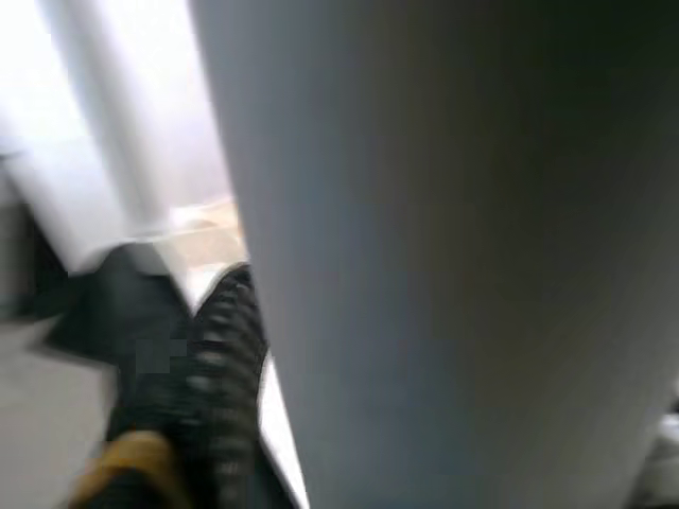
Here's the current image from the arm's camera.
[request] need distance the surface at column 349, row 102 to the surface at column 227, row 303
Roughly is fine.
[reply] 0.04 m
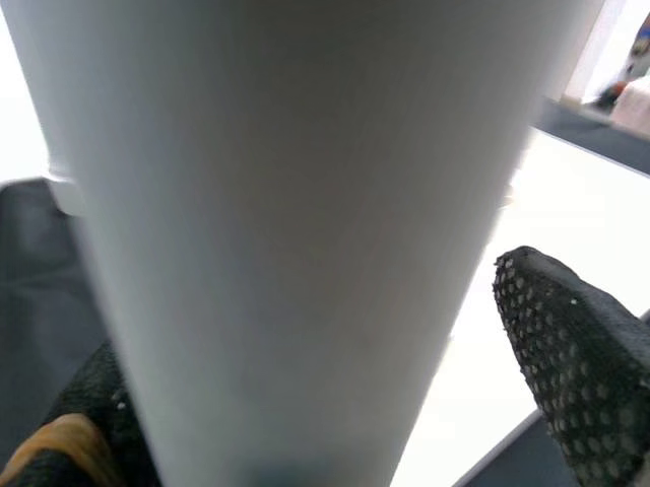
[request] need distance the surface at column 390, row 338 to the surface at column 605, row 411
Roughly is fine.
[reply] 0.04 m
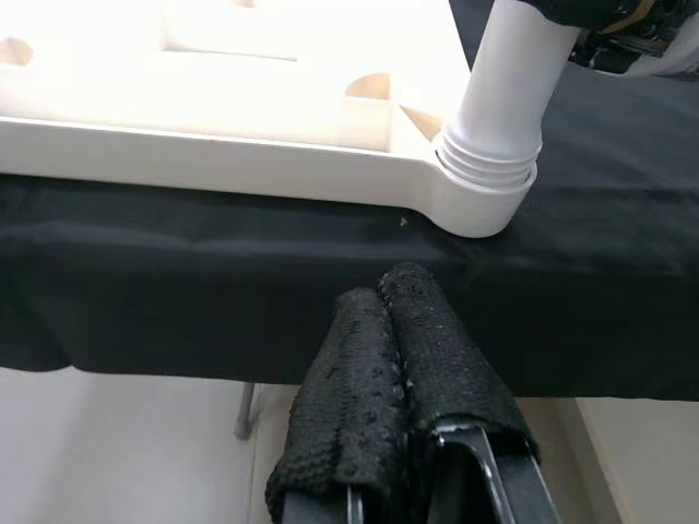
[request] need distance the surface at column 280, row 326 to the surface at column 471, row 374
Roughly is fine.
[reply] 0.22 m
